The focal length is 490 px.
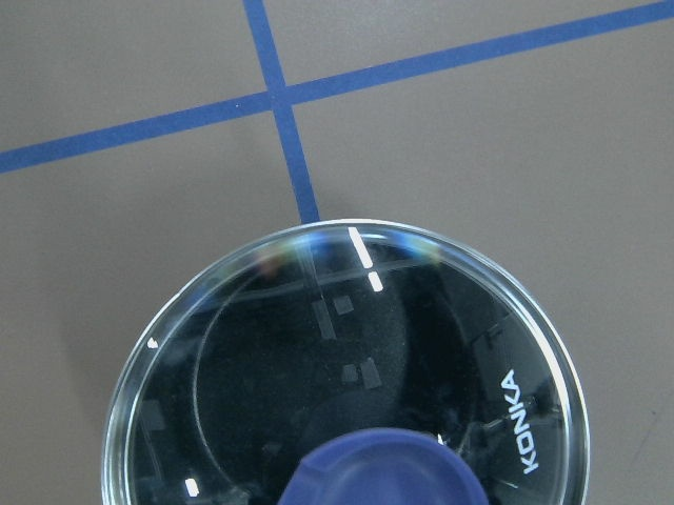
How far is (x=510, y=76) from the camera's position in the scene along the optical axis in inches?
10.40

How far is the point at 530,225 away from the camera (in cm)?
26.8

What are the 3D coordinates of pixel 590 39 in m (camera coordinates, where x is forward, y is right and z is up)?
(0.267, 0.139, 0.118)

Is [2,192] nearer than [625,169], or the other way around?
[2,192]

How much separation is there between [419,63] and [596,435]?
22.9 cm

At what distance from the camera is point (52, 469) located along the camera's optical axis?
0.822ft

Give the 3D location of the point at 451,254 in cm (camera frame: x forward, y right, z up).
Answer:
(21.5, 5.0, 0.0)

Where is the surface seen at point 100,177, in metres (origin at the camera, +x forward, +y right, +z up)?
(0.248, -0.120, 0.039)

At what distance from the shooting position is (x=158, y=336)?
20.5cm

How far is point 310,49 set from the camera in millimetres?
254

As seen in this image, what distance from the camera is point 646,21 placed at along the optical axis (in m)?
0.27

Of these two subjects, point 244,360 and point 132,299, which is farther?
point 132,299

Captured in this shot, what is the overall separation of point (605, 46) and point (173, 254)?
0.850 ft

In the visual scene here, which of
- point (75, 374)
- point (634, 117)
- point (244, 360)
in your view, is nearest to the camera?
point (244, 360)

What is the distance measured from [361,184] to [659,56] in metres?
0.18

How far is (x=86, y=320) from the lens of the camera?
25.0 centimetres

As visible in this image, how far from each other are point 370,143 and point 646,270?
0.564 feet

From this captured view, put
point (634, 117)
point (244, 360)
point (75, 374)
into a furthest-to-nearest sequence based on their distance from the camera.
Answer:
point (634, 117)
point (75, 374)
point (244, 360)

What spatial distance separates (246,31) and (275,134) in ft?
0.18

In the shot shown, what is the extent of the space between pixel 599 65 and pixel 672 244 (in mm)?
109

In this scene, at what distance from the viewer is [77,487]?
0.25 m

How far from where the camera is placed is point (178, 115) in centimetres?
25.0
